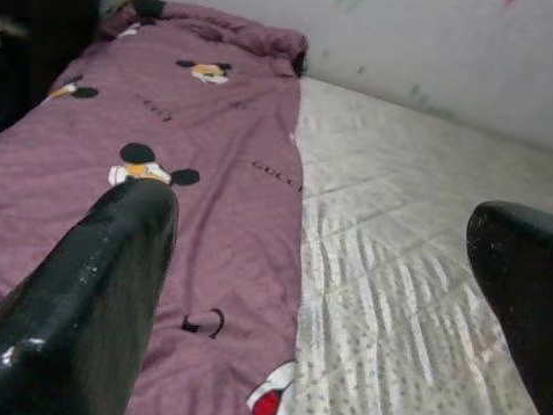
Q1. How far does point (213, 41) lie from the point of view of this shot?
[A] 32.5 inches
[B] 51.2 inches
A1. B

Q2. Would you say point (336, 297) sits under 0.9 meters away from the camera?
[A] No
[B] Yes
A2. B

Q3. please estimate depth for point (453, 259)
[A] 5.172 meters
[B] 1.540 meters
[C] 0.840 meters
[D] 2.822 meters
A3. C

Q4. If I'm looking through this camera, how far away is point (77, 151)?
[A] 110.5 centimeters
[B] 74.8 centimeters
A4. B

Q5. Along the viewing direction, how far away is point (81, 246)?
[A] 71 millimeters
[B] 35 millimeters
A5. A

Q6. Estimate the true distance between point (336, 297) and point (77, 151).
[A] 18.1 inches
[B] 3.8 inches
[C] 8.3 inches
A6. A

